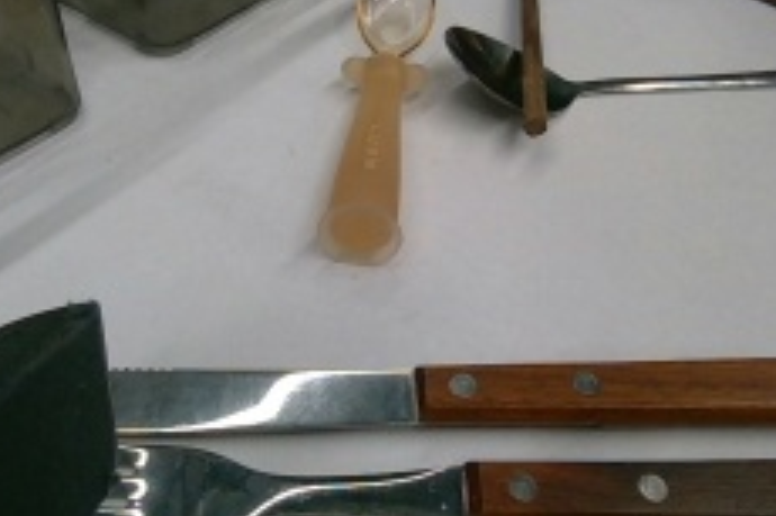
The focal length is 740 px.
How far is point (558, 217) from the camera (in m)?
0.21
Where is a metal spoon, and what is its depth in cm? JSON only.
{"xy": [487, 59], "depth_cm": 23.4}
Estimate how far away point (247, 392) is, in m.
0.16
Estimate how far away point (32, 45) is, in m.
0.19
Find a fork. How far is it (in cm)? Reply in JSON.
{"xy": [183, 500], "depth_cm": 14.2}
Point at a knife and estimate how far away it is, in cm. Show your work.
Location: (716, 389)
Endpoints: (470, 365), (471, 425)
Apparent size = √((471 − 470)² + (425 − 365)²) = 60 px
Actual size ≈ 1.3 cm
Depth = focal length × actual size / apparent size = 740 × 1.3 / 60 = 16.0 cm
